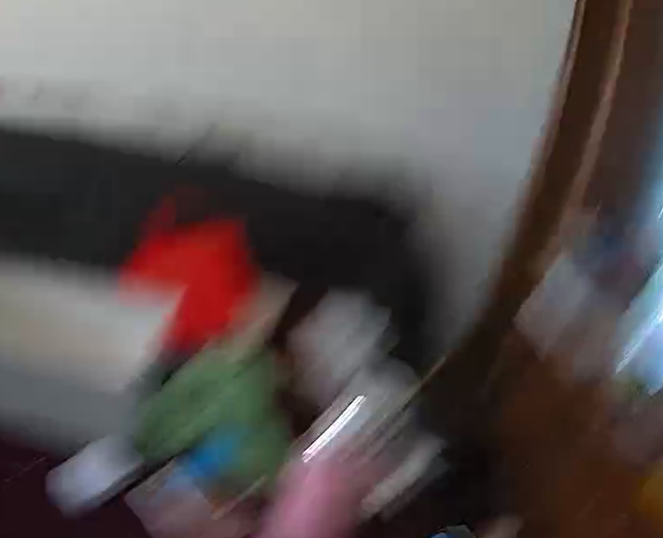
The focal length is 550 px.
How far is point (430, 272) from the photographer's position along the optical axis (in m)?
1.797

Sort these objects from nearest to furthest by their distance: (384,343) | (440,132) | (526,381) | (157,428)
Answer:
1. (157,428)
2. (526,381)
3. (384,343)
4. (440,132)

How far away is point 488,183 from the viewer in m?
1.782

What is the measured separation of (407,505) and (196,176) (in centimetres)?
114.4

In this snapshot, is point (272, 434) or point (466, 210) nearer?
point (272, 434)

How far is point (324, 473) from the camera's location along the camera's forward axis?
16.81 inches

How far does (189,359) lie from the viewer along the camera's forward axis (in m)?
0.768

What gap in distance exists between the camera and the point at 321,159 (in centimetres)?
169.7

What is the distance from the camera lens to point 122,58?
4.963ft

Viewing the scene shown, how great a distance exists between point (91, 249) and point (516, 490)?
1249mm

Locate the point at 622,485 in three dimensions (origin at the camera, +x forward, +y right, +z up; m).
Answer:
(0.834, 0.550, -0.342)

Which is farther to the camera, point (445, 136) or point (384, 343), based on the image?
point (445, 136)

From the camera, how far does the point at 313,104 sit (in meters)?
1.642

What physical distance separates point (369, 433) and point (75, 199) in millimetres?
1253

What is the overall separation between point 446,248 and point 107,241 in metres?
1.079

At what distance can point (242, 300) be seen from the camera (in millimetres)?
1388

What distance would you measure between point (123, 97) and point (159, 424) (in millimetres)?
1288

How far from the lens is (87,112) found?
1.550m

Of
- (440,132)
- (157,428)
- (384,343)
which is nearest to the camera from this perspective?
(157,428)

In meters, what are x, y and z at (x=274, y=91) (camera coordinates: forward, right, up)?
(1.614, -0.148, 0.545)

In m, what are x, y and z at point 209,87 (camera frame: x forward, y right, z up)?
(1.584, -0.342, 0.565)

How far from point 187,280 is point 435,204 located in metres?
0.877

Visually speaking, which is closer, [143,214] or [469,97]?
[143,214]
